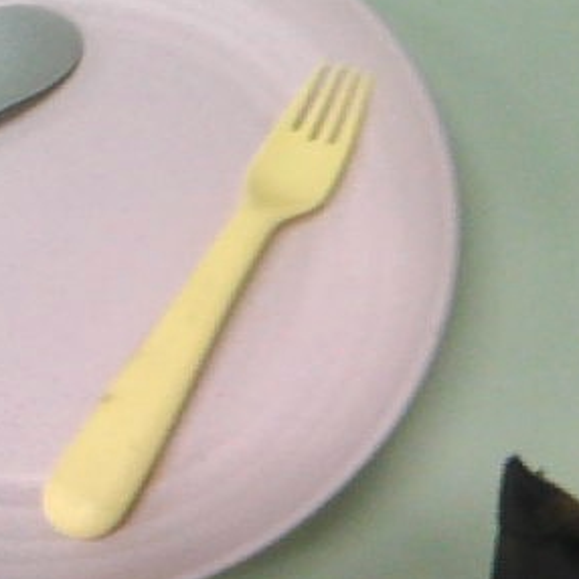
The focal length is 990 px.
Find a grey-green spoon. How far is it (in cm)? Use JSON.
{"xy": [9, 53], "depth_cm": 30.8}
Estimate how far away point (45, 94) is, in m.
0.318
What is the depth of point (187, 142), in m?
0.309
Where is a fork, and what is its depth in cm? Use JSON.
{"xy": [108, 462], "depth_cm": 25.4}
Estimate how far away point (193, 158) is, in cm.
30.6
